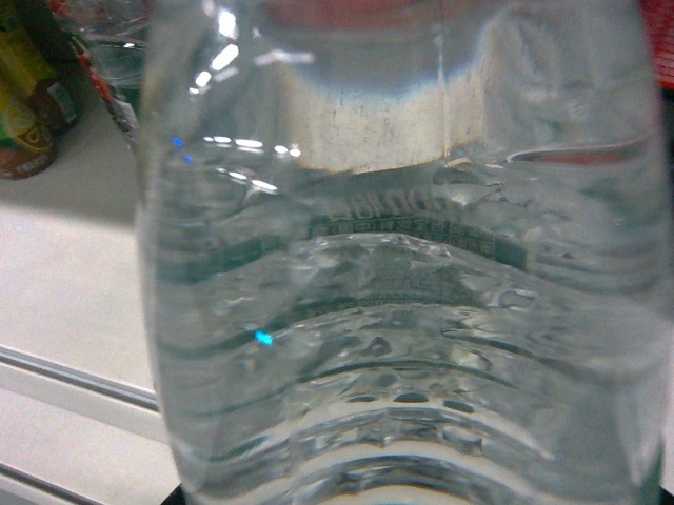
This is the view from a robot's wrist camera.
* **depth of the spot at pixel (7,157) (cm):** 36.7
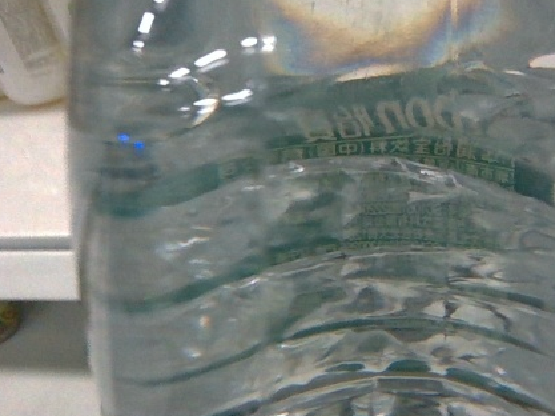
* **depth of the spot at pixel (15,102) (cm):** 44.0
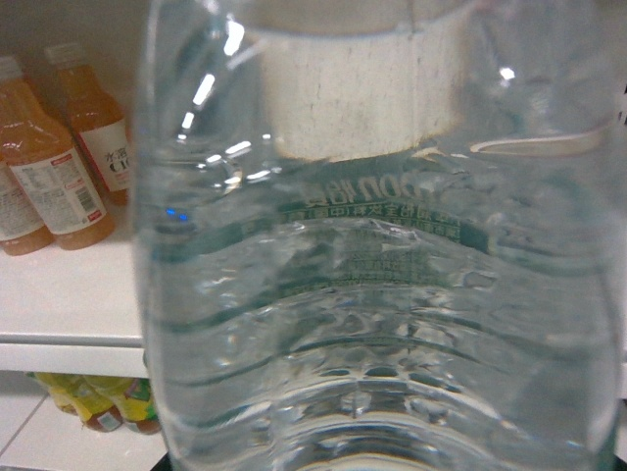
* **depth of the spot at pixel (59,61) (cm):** 45.6
